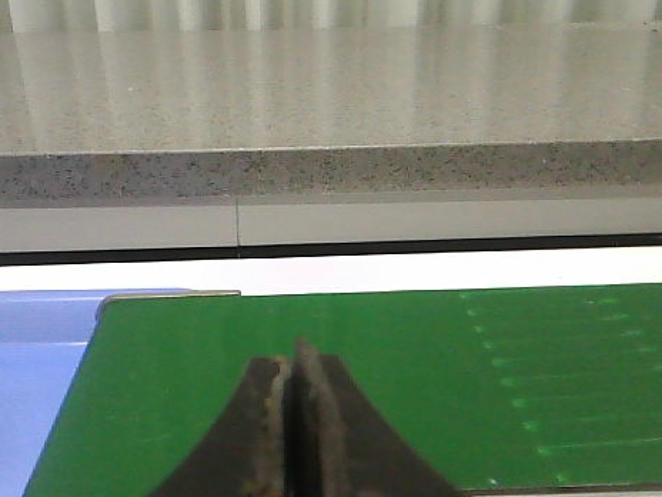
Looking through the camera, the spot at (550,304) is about 37.8 cm away.
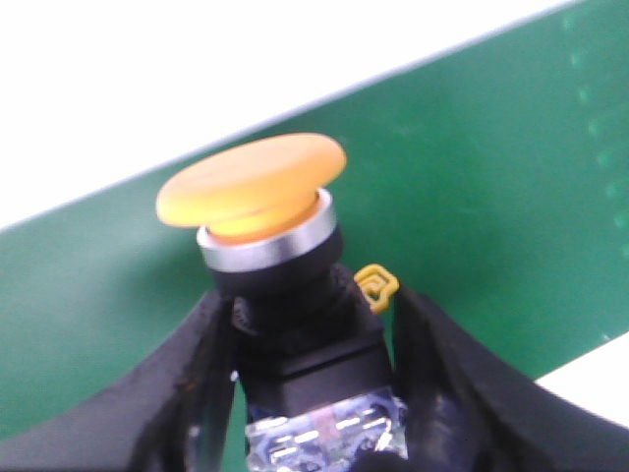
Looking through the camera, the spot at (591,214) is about 19.3 cm away.
